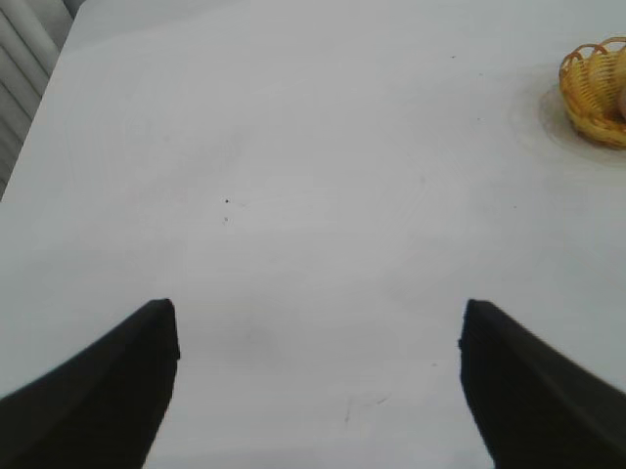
Input: Estimate the real-world distance between the counter @ (294,195) and the spot at (291,24). Use m. A rough figure will do. Use a full sentence.
Output: A straight line from the counter @ (294,195) to the spot at (291,24) would be 0.27 m long.
Input: The counter @ (294,195) closer than the spot at (420,340)?
Output: No.
Input: Which one is farther, camera-wise: the spot at (340,253) or the spot at (291,24)? Use a full sentence.
Output: Of the pair the spot at (340,253) and the spot at (291,24), the one farther out is the spot at (291,24).
Input: How far is the spot at (246,209) from where the picture was taken (m)? A rough figure will do. Use a full sentence.
Output: The image puts the spot at (246,209) at a depth of 0.44 m.
Input: What's the camera's distance to the spot at (355,382) (m)? A rough figure will do. Use a full sentence.
Output: The scene depth at the spot at (355,382) is 0.35 m.
Input: Does the camera see the spot at (202,22) at a greater distance than the spot at (416,387)?
Output: Yes.
Input: What's the straight distance from the spot at (202,22) over to the spot at (416,387) (m)? A rough figure will do. Use a full sentence.
Output: distance from the spot at (202,22) to the spot at (416,387) is roughly 0.51 m
